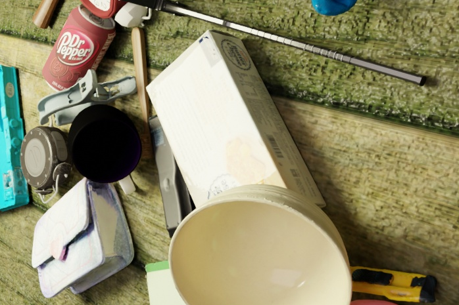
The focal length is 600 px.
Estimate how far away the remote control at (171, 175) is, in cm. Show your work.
Opposite edges: (152, 116), (172, 236)
Actual size across the view: about 14.3 cm
Size in the image = sqrt((172 - 152)^2 + (236 - 116)^2) = 122 px
Depth = focal length * actual size / size in the image = 600 * 14.3 / 122 = 70.3 cm
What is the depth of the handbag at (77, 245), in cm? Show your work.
Opposite edges: (83, 179), (83, 292)
Actual size across the view: about 15.2 cm
Size in the image = 292 - 179 = 113 px
Depth = focal length * actual size / size in the image = 600 * 15.2 / 113 = 80.7 cm
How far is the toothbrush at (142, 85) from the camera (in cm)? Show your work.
Opposite edges: (137, 26), (147, 159)
Actual size across the view: about 16.5 cm
Size in the image = sqrt((147 - 137)^2 + (159 - 26)^2) = 133 px
Depth = focal length * actual size / size in the image = 600 * 16.5 / 133 = 74.4 cm
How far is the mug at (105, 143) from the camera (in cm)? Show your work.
Opposite edges: (104, 104), (104, 183)
Actual size across the view: about 9.8 cm
Size in the image = 183 - 104 = 79 px
Depth = focal length * actual size / size in the image = 600 * 9.8 / 79 = 74.4 cm
